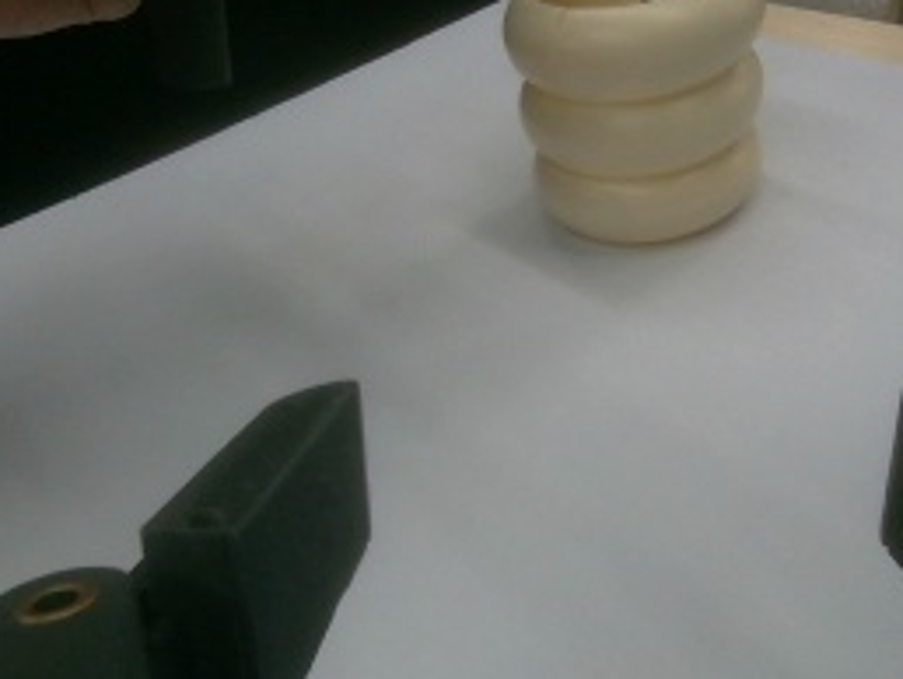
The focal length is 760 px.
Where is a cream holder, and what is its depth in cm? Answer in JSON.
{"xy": [642, 68], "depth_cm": 27.2}
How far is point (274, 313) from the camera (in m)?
0.34
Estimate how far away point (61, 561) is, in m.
0.25
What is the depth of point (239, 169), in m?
0.45
